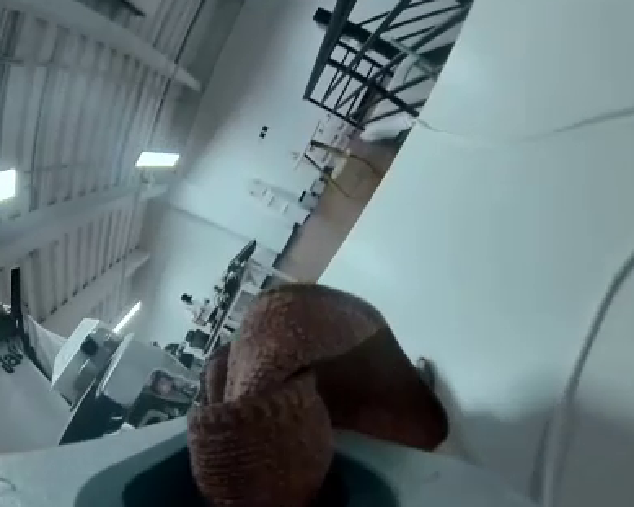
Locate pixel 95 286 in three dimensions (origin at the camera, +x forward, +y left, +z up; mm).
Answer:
(2941, 3552, -428)

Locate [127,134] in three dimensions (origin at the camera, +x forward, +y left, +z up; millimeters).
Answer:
(2631, 2435, 1767)

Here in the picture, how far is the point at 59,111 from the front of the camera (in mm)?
1357

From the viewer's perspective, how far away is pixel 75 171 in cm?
189.4

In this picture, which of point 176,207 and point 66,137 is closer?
point 66,137

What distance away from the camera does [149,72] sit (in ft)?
8.11

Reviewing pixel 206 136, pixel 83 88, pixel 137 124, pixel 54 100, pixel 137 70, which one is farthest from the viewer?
pixel 206 136

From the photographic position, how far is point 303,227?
4396mm

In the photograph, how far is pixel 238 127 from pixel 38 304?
4.12 metres

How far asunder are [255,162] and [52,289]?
3.81 meters

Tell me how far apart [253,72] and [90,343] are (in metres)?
4.77

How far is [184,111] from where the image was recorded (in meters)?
3.70

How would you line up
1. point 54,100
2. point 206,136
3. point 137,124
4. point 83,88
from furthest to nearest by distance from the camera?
1. point 206,136
2. point 137,124
3. point 83,88
4. point 54,100

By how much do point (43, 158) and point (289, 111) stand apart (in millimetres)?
3646

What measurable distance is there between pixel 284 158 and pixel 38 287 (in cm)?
424.0

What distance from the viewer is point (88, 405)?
0.417 ft

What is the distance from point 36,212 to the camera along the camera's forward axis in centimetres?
142.4

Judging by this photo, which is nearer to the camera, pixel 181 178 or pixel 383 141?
pixel 383 141

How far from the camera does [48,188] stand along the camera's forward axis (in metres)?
1.53

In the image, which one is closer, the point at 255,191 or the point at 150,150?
the point at 150,150

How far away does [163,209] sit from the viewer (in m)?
4.24

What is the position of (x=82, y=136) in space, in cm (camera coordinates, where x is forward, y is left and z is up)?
(179.9, 236.1, 140.9)

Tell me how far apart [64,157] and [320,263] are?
307.9 centimetres
